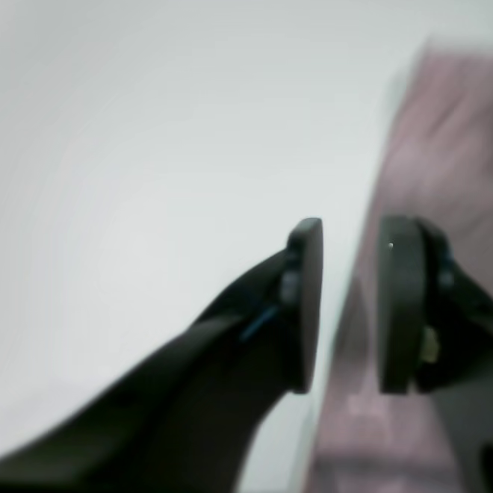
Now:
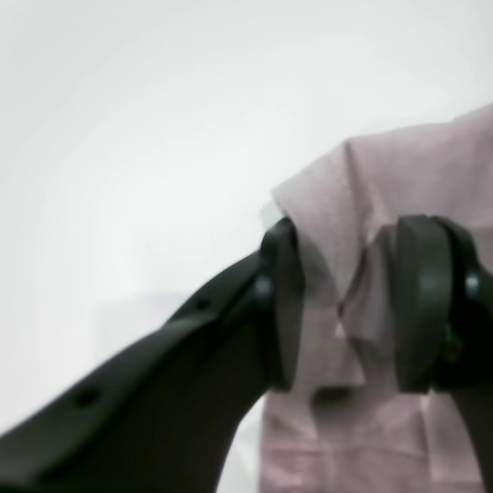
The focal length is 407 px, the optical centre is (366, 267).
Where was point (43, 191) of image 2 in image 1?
[209, 90]
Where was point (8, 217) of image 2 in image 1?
[181, 101]
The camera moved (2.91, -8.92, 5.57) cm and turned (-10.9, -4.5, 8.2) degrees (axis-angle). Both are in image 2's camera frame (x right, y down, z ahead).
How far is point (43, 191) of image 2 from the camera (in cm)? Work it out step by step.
Same point in image 1: (209, 90)
Lens distortion: small
Corrected for the turn = (209, 90) rotated by (10.9, 4.5, -8.2) degrees = (200, 21)
Parallax in y = 21 - 191 = -170 px
Pixels from centre = 21 - 267 = -246 px
Depth = (focal length * move down - pixels from centre * move ahead) / parallax = (407 * (-8.92) - (-246) * 5.57) / (-170) = (-3630.44 - (-1370.22)) / (-170) = -2260.22 / (-170) = 13.3 cm
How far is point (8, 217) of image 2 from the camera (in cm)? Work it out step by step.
Same point in image 1: (181, 101)
Lens distortion: too large to triangulate
Depth: about 13.2 cm
